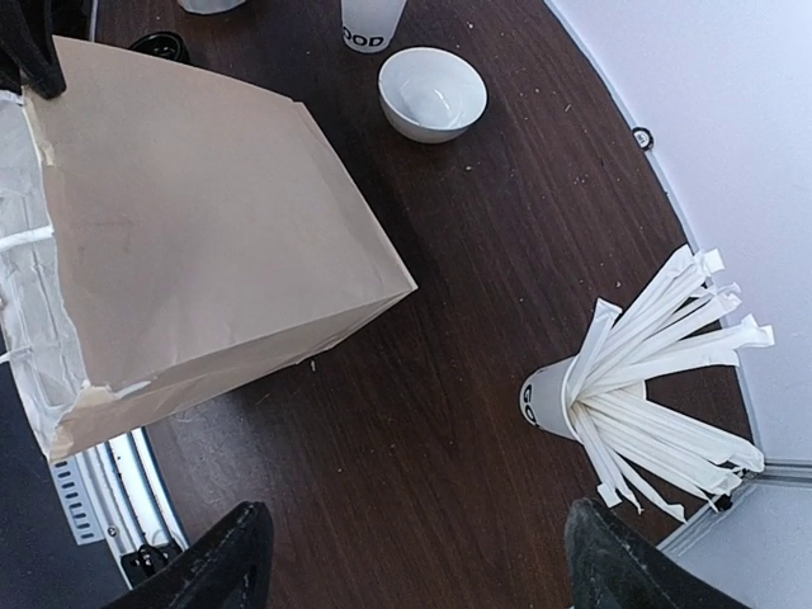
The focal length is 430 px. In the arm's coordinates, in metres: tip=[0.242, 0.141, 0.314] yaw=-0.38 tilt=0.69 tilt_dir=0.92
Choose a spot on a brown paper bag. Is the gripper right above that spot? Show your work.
Brown paper bag: pixel (218, 250)
Going straight down, the gripper lands at: (347, 441)
Error right in the image ≈ -0.075 m
Error up in the image ≈ 0.102 m
Image right, in the arm's axes = (cos(yaw), sin(yaw)) = (cos(-0.38), sin(-0.38)) = (0.929, -0.371)
Image up, in the arm's axes = (-sin(yaw), cos(yaw)) = (0.371, 0.929)
Move = error right × image right + error up × image up = -0.075 × (0.929, -0.371) + 0.102 × (0.371, 0.929) = (-0.032, 0.123) m
New position = tip + move = (0.242, 0.141) + (-0.032, 0.123) = (0.210, 0.264) m
Length of the move = √((-0.032)² + 0.123²) = 0.127 m
Lined up (within 0.02 m)? 0.127 ≥ 0.02, so no
